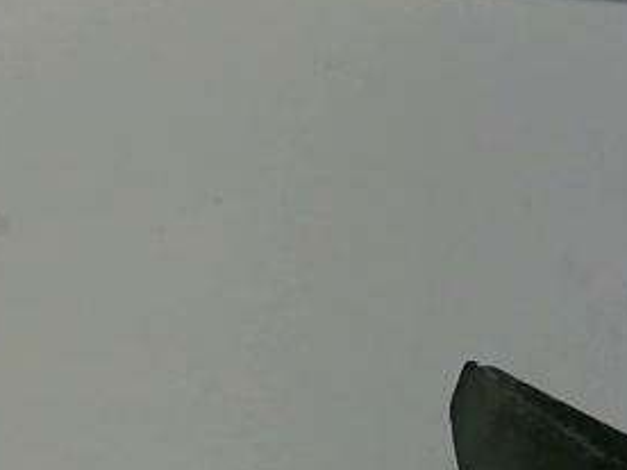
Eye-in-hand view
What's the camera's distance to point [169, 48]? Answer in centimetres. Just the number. 62.3
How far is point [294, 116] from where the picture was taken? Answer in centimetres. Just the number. 58.1
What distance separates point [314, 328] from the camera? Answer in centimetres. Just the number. 48.9
